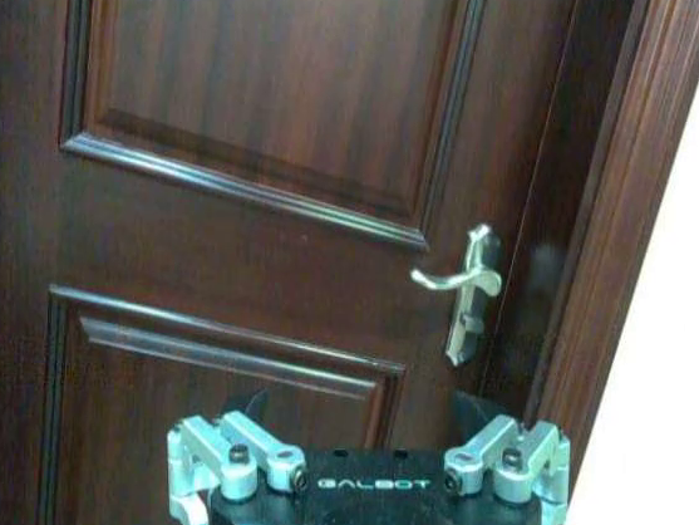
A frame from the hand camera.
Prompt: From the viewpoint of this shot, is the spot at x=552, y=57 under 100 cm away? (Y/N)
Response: Y.

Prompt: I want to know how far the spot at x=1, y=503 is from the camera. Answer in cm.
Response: Approx. 53.7 cm.

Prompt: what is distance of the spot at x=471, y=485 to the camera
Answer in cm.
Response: Approx. 12.7 cm.

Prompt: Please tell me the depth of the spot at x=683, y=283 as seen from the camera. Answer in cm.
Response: Approx. 50.2 cm.

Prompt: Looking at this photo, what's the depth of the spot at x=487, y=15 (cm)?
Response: Approx. 50.7 cm.

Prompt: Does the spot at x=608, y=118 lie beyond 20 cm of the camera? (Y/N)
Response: Y.

